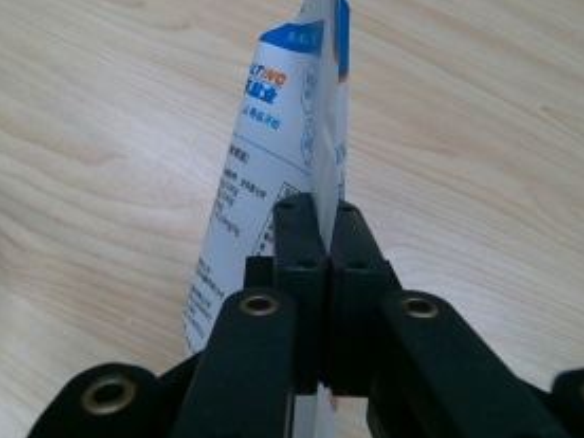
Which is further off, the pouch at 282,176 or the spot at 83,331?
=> the spot at 83,331
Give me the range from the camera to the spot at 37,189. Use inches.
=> 8.9 in
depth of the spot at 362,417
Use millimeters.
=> 209 mm
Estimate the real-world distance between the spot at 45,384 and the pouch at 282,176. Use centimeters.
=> 15.0 cm
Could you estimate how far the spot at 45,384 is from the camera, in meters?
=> 0.195 m
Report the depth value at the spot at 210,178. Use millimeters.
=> 242 mm
